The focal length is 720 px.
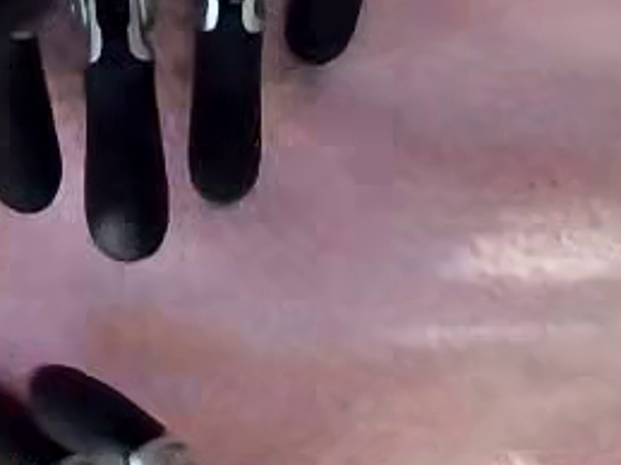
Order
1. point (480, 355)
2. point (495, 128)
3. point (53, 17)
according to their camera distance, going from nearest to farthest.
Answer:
point (53, 17) < point (495, 128) < point (480, 355)

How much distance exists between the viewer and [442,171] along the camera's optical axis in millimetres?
193

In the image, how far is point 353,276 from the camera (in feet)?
0.633

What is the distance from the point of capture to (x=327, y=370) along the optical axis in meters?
0.210

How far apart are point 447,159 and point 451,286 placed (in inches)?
1.39

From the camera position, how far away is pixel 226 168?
148mm

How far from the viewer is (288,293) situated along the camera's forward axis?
0.189m

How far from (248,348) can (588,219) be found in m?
0.095

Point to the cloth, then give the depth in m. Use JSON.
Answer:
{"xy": [547, 135], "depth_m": 0.201}

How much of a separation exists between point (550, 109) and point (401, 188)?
0.044m

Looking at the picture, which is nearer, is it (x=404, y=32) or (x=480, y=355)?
(x=404, y=32)

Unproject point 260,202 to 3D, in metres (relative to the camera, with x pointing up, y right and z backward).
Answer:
(0.007, -0.012, -0.174)

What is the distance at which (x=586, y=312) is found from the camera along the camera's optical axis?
228 millimetres

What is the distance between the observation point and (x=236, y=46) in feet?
0.491

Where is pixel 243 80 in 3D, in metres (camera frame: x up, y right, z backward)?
(0.032, -0.014, -0.151)

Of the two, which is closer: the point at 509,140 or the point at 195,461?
the point at 195,461

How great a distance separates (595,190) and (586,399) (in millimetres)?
71

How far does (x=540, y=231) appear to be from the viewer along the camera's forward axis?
0.684ft
